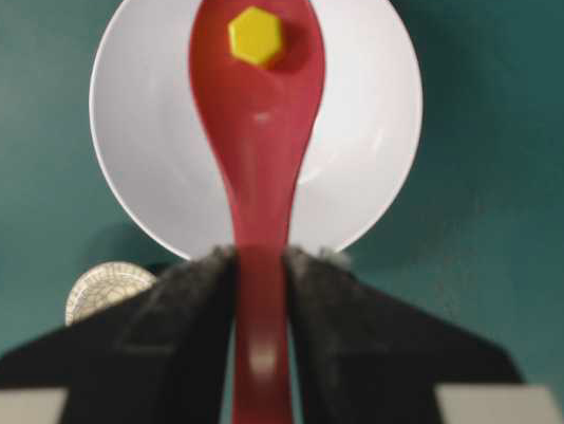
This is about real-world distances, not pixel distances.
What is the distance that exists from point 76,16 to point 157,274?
0.146 metres

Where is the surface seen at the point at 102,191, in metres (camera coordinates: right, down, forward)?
(-0.100, -0.011, 0.381)

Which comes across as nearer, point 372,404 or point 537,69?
point 372,404

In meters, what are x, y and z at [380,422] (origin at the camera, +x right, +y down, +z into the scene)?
(0.011, 0.023, 0.074)

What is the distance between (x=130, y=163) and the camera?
0.330 m

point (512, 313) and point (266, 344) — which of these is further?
point (512, 313)

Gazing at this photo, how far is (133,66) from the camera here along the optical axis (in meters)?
0.325

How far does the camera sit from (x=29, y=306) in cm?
39.5

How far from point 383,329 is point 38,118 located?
1.070 ft

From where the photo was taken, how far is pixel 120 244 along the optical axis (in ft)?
1.260

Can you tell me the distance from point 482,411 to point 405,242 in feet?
0.978

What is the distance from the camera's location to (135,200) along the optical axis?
32.5 centimetres

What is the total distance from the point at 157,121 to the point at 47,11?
0.091 m

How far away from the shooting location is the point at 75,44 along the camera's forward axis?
369 millimetres

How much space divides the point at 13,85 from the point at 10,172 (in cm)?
4.8

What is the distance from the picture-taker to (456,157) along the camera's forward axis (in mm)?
361

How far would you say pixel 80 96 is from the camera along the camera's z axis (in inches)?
14.69

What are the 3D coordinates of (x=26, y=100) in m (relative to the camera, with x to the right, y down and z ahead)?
(-0.140, -0.061, 0.376)

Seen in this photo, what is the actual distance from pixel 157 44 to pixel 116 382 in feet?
0.896

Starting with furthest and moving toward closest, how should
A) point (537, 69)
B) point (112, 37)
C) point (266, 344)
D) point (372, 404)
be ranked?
point (537, 69), point (112, 37), point (266, 344), point (372, 404)

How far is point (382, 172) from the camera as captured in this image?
1.054ft

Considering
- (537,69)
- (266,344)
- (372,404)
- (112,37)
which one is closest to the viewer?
(372,404)

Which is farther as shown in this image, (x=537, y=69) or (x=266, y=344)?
(x=537, y=69)
